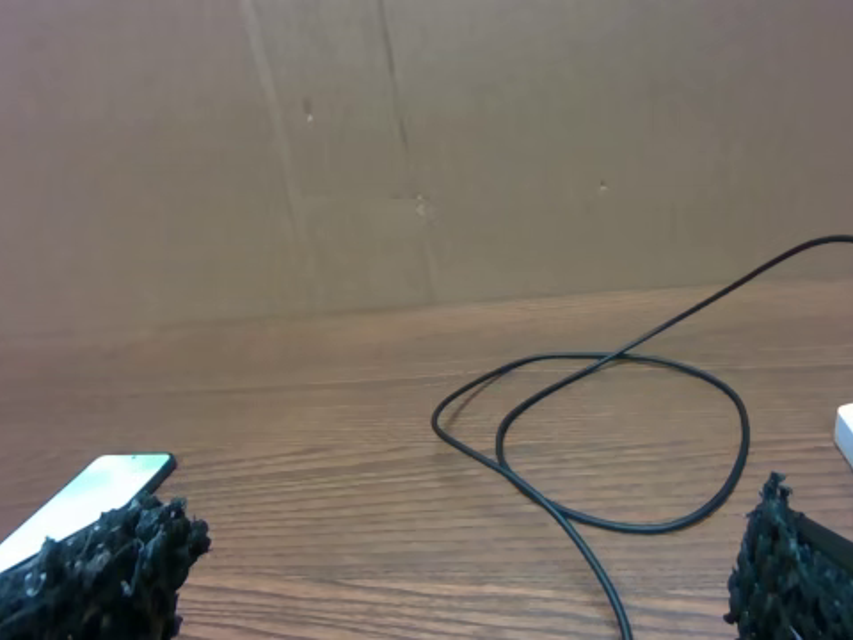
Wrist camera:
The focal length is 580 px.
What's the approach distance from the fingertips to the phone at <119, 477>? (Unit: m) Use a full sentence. The approach-axis offset between the TCP and the phone at <119, 477> is 0.273 meters.
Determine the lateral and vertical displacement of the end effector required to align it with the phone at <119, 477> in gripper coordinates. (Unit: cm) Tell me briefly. Go 26.8 centimeters to the left and 22.1 centimeters down.
